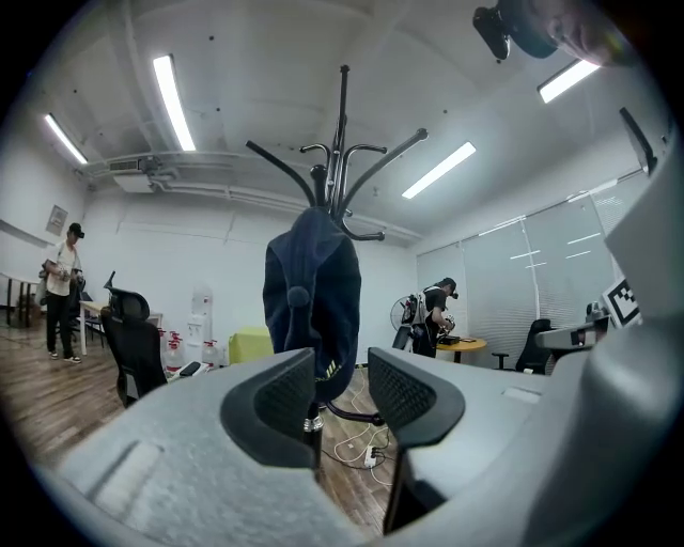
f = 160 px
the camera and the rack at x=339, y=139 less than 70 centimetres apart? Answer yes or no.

Yes.

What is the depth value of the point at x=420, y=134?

22 centimetres.

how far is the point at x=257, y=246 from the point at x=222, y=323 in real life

139 centimetres.

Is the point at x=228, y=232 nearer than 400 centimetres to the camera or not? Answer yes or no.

Yes.

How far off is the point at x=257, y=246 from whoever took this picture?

258 centimetres.

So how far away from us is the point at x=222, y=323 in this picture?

213 centimetres.

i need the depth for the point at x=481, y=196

219 centimetres.

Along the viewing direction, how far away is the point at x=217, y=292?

219 centimetres.

